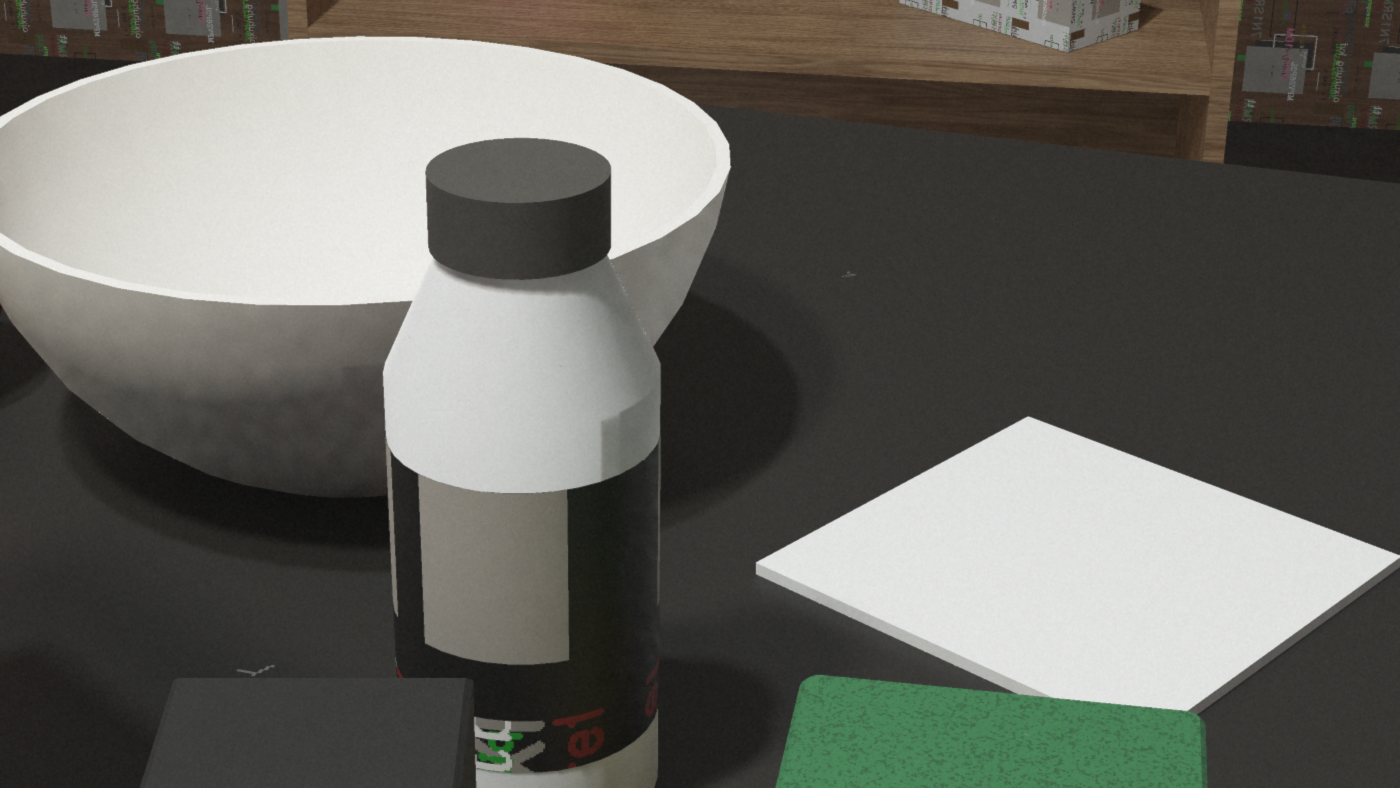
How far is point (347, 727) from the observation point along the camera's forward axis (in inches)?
15.03

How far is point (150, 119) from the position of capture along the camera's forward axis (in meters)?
0.609

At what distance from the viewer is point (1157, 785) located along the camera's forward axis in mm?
398

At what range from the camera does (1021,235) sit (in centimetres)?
69.3

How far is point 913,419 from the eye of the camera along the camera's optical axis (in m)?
0.588

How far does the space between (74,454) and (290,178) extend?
9.8 cm

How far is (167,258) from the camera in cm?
60.6

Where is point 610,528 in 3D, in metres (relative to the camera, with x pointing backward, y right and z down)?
(-0.414, -0.015, 0.022)

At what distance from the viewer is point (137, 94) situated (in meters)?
0.605

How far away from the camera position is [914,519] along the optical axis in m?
0.538

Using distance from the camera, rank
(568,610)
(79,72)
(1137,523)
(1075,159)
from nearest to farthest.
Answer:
(568,610) < (1137,523) < (1075,159) < (79,72)

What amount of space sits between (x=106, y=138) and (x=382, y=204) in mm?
70

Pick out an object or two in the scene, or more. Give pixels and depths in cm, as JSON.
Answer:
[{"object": "bottle", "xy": [529, 470], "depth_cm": 40.3}, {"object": "tile", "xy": [1081, 572], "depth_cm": 51.8}]

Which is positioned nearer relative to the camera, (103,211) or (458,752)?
(458,752)

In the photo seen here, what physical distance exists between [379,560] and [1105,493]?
6.22 inches

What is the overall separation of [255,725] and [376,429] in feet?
0.421

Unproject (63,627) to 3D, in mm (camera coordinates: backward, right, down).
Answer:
(-498, -126, 46)

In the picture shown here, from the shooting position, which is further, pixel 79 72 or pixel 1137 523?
pixel 79 72
